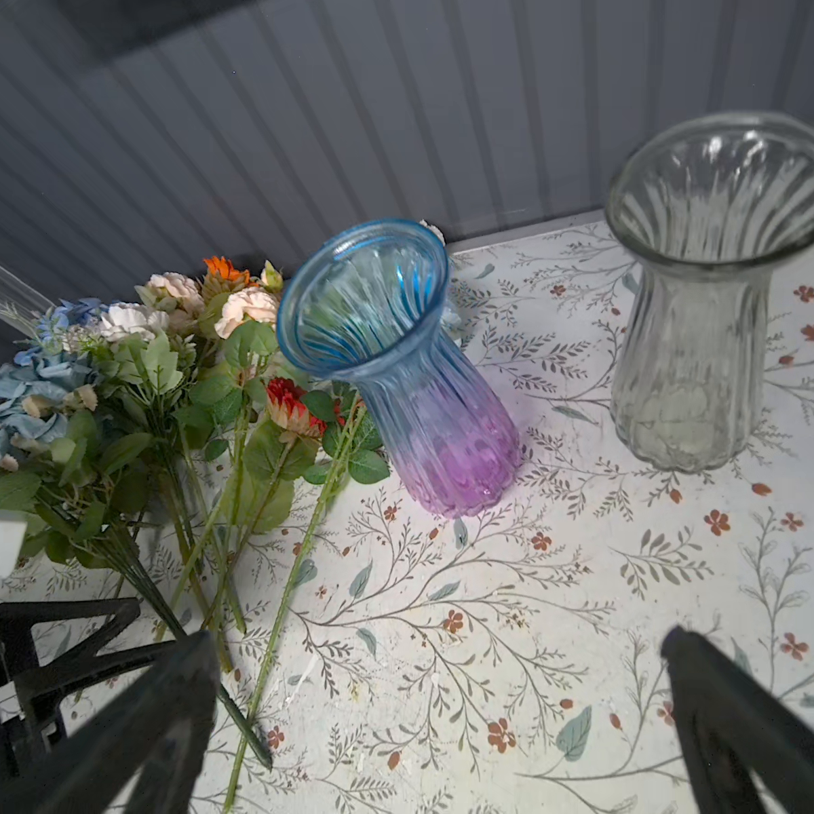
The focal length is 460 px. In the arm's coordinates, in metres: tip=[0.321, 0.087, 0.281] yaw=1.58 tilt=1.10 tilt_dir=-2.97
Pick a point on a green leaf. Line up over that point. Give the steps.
Green leaf: pixel (572, 739)
Spot straight below the gripper: (565, 707)
Error right in the image ≈ 0.002 m
Error up in the image ≈ -0.016 m
Image right, in the arm's axes = (cos(yaw), sin(yaw)) = (cos(1.58), sin(1.58)) = (-0.009, 1.000)
Image up, in the arm's axes = (-sin(yaw), cos(yaw)) = (-1.000, -0.009)
Move = error right × image right + error up × image up = 0.002 × (-0.009, 1.000) + (-0.016) × (-1.000, -0.009) = (0.016, 0.002) m
Target = tip + move = (0.321, 0.087) + (0.016, 0.002) = (0.337, 0.089) m
Length of the move = √(0.016² + 0.002²) = 0.016 m
Lined up to begin with (within 0.02 m)? 0.016 < 0.02, so yes
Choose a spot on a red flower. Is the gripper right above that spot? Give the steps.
Red flower: pixel (287, 408)
Spot straight below the gripper: (565, 707)
Error right in the image ≈ -0.222 m
Error up in the image ≈ 0.229 m
Image right, in the arm's axes = (cos(yaw), sin(yaw)) = (cos(1.58), sin(1.58)) = (-0.009, 1.000)
Image up, in the arm's axes = (-sin(yaw), cos(yaw)) = (-1.000, -0.009)
Move = error right × image right + error up × image up = -0.222 × (-0.009, 1.000) + 0.229 × (-1.000, -0.009) = (-0.227, -0.224) m
Target = tip + move = (0.321, 0.087) + (-0.227, -0.224) = (0.094, -0.137) m
Length of the move = √((-0.227)² + (-0.224)²) = 0.319 m
Lined up (within 0.02 m)? 0.319 ≥ 0.02, so no
